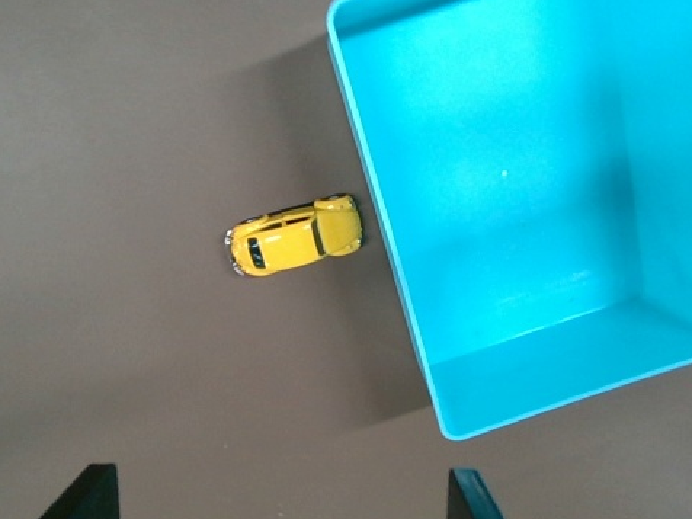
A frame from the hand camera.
In the left-right direction, the turquoise bin at 534,80 is displaced from the claw by 0.181 m right.
Projected onto the approach axis, the distance from the fingertips to the yellow beetle car at 291,237 comes to 0.288 m.
The forward distance from the fingertips along the tool axis to the turquoise bin at 534,80 is 0.307 m.
In the gripper's camera frame, the direction toward the turquoise bin at 534,80 is up.
